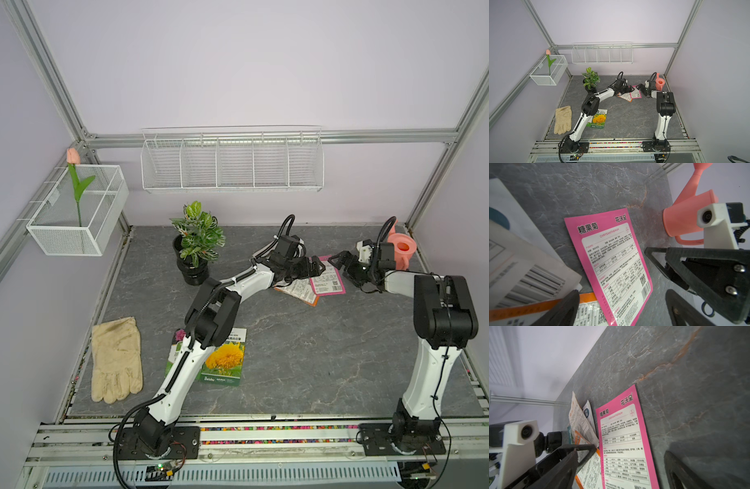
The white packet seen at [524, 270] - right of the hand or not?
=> Nope
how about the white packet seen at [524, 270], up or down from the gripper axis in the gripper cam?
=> The gripper should go up.
